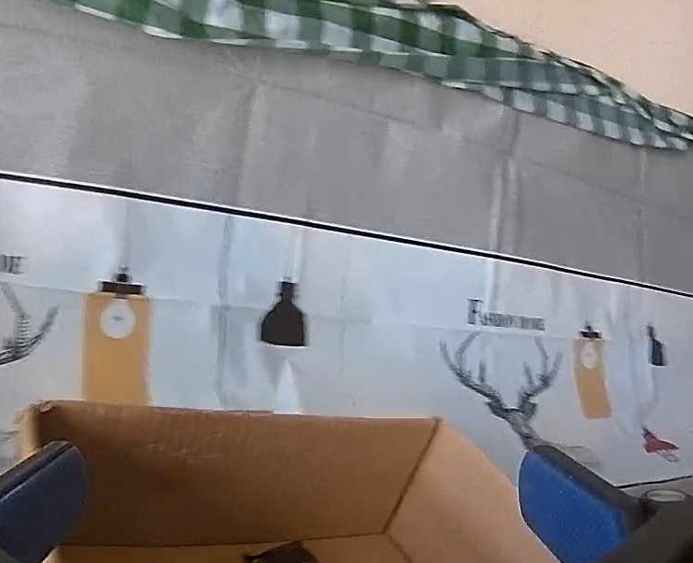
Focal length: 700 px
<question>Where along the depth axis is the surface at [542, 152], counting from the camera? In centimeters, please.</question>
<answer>The depth of the surface at [542, 152] is 86.1 cm.</answer>
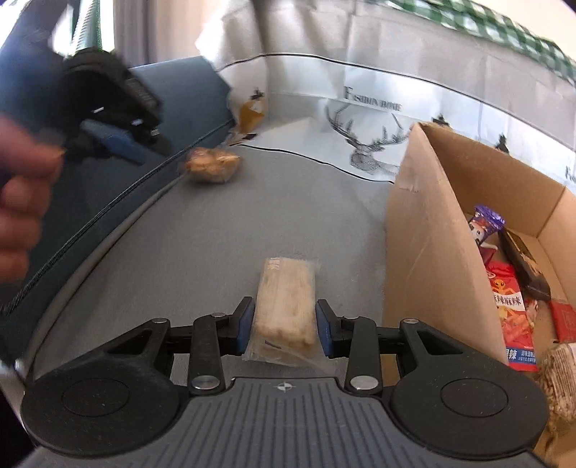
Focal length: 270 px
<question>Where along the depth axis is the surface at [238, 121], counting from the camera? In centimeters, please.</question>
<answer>The depth of the surface at [238, 121] is 51.5 cm.</answer>
